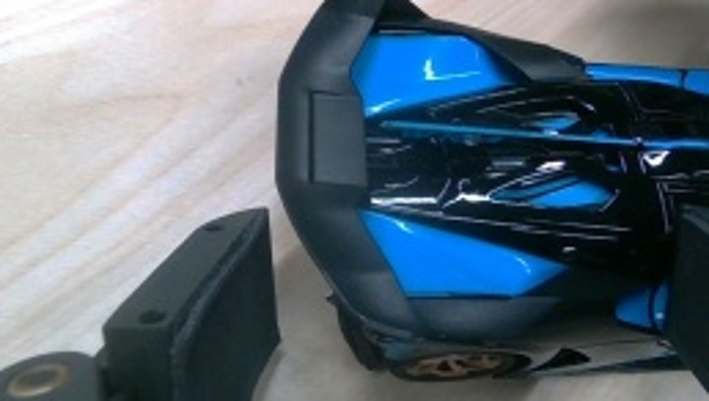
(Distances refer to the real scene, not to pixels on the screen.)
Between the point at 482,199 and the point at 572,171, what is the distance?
0.015m

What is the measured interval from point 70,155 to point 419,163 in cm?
7.2

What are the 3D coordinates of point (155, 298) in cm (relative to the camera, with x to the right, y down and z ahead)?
(-2.3, 1.1, 7.1)

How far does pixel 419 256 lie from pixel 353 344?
0.035 m

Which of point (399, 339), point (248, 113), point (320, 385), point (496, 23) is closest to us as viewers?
point (399, 339)

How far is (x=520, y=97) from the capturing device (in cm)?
9.4

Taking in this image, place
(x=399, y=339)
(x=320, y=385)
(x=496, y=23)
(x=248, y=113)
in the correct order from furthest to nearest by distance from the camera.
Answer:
(x=496, y=23) > (x=248, y=113) > (x=320, y=385) > (x=399, y=339)

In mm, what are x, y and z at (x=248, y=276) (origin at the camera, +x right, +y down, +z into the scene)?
(-15, 11, 85)

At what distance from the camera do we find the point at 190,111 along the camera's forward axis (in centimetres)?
13.0

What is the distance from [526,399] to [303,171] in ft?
0.215

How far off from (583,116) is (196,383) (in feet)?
0.223

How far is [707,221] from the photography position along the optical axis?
0.081m

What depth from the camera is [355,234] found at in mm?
80

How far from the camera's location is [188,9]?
0.144m

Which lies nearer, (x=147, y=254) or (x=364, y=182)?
(x=364, y=182)

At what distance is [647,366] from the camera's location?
114 mm

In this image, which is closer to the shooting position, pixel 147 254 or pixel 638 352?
pixel 638 352

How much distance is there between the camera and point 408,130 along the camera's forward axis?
0.089m

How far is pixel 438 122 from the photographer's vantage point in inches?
3.55

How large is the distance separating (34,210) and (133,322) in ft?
0.197

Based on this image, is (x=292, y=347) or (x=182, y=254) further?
(x=292, y=347)

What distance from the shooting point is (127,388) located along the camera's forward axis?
6.6cm

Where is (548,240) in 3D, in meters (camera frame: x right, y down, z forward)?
(0.028, 0.006, 0.084)
